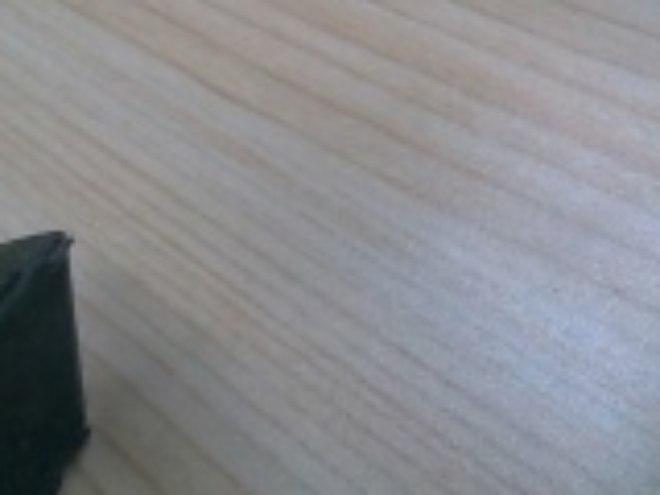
Work out whether the spot at pixel [426, 101] or the spot at pixel [10, 332] is the more distant one.
1) the spot at pixel [426, 101]
2) the spot at pixel [10, 332]
1
What's the depth to the spot at pixel [377, 492]?
1) 2.7 inches
2) 3.8 inches
2
Camera distance of the spot at pixel [538, 142]?
1) 1.0 inches
2) 10.0 inches
3) 4.6 inches
4) 2.1 inches
3
Estimate the distance that separates the spot at pixel [538, 142] and the spot at pixel [6, 68].
1) 2.9 inches
2) 5.9 inches
1
Depth estimate for the spot at pixel [6, 68], please.
1) 4.9 inches
2) 10.2 inches
1
The spot at pixel [327, 237] — depth?
1) 4.4 inches
2) 7.5 inches
3) 2.6 inches
1
Report the depth value at the spot at pixel [641, 171].
1) 6.5 inches
2) 4.5 inches
2
